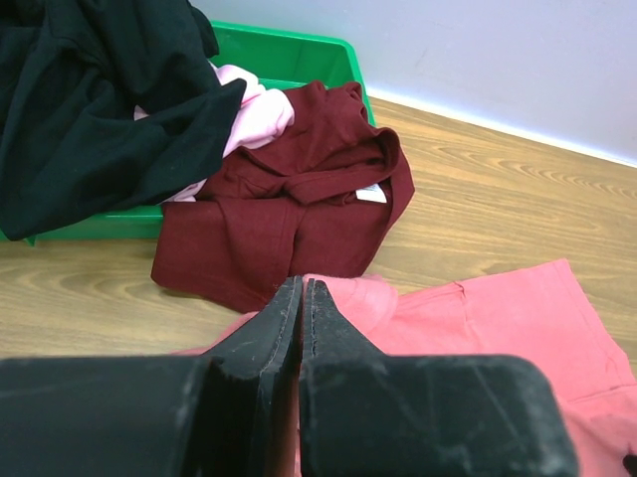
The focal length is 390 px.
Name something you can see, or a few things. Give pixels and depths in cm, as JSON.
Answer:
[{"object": "black t-shirt", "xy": [91, 110], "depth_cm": 25.4}]

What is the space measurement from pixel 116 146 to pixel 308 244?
15.7cm

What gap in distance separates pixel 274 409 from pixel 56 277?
319 mm

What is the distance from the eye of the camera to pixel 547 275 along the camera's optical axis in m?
0.454

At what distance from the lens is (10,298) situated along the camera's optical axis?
0.978 feet

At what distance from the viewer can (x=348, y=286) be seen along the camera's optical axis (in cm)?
34.0

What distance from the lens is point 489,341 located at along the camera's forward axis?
38.6 centimetres

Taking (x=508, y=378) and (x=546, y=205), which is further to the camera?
(x=546, y=205)

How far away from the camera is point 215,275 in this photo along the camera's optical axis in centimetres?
32.2

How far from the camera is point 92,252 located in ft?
1.084

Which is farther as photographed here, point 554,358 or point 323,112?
point 554,358

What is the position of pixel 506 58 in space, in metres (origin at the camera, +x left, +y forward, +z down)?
(-0.228, 0.475, -0.229)

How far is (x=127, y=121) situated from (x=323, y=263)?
18.2 centimetres

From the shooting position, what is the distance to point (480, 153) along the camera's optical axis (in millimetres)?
525

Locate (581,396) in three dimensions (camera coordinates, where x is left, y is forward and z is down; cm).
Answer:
(-26.3, 38.8, 15.3)

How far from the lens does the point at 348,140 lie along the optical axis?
1.086ft

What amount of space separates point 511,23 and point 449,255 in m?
0.274

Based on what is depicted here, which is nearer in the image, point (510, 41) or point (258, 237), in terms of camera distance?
point (258, 237)
